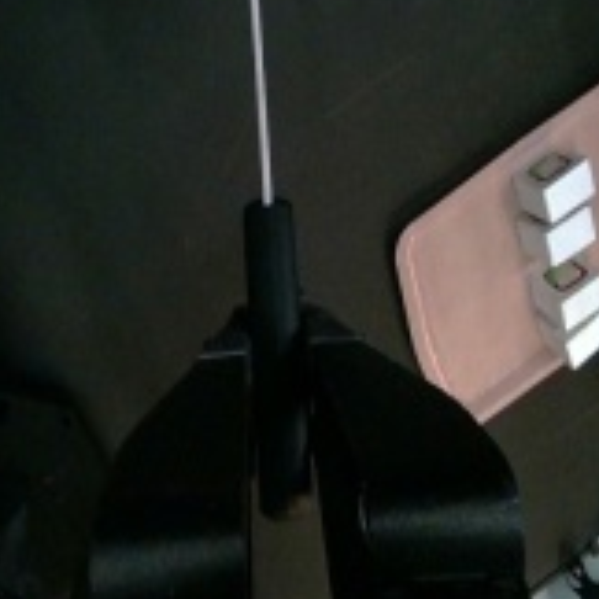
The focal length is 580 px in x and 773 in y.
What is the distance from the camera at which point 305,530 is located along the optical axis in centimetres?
45.6

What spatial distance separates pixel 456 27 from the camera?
0.37 meters

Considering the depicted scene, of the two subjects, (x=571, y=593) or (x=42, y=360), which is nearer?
(x=42, y=360)

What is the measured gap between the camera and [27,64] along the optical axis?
31.8 centimetres

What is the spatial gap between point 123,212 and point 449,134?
0.709 feet

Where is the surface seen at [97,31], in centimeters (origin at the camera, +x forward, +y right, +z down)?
(32.1, -11.7, -11.6)

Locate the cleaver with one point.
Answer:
(260, 46)

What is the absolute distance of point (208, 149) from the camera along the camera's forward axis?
14.01 inches

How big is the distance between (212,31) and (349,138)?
0.10 metres

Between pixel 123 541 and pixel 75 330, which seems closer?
pixel 123 541

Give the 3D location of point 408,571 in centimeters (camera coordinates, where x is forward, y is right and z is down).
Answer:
(7.5, 1.3, 2.5)

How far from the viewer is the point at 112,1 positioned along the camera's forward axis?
0.32m

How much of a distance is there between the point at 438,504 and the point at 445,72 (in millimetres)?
335

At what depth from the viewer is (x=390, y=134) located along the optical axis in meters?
0.38

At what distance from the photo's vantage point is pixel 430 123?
383 mm

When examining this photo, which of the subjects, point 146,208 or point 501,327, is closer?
point 146,208

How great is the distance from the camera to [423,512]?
7.5 cm

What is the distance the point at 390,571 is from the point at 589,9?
396mm
